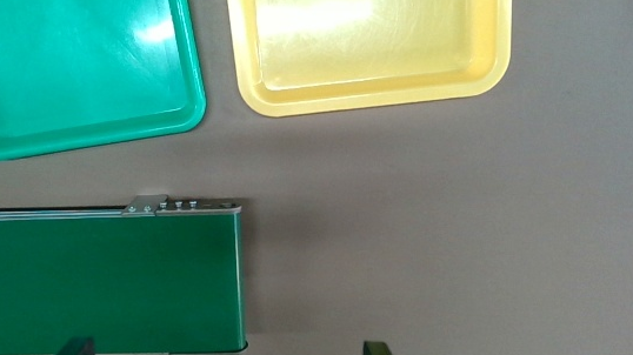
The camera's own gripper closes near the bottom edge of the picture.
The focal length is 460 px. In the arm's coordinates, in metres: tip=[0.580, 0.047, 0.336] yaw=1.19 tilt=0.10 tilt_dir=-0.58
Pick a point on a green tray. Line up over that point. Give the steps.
Green tray: at (54, 1)
Where the gripper would land: (255, 174)
Gap right in the picture ≈ -0.200 m
Gap up in the picture ≈ 0.182 m
Picture right, in the arm's axes = (cos(yaw), sin(yaw)) = (cos(1.19), sin(1.19)) = (0.372, 0.928)
Picture up, in the arm's axes = (-sin(yaw), cos(yaw)) = (-0.928, 0.372)
Move = gap right × picture right + gap up × picture up = -0.200 × (0.372, 0.928) + 0.182 × (-0.928, 0.372) = (-0.243, -0.118) m
Goal = tip + move = (0.580, 0.047) + (-0.243, -0.118) = (0.337, -0.071) m
Distance to move = √((-0.243)² + (-0.118)²) = 0.270 m
Lined up to begin with (within 0.02 m)? 0.270 ≥ 0.02, so no
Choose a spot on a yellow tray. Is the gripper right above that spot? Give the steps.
Yellow tray: at (366, 2)
Where the gripper would land: (255, 174)
Gap right in the picture ≈ 0.114 m
Gap up in the picture ≈ 0.174 m
Picture right, in the arm's axes = (cos(yaw), sin(yaw)) = (cos(1.19), sin(1.19)) = (0.372, 0.928)
Picture up, in the arm's axes = (-sin(yaw), cos(yaw)) = (-0.928, 0.372)
Move = gap right × picture right + gap up × picture up = 0.114 × (0.372, 0.928) + 0.174 × (-0.928, 0.372) = (-0.119, 0.171) m
Goal = tip + move = (0.580, 0.047) + (-0.119, 0.171) = (0.461, 0.218) m
Distance to move = √((-0.119)² + 0.171²) = 0.208 m
Lined up (within 0.02 m)? 0.208 ≥ 0.02, so no
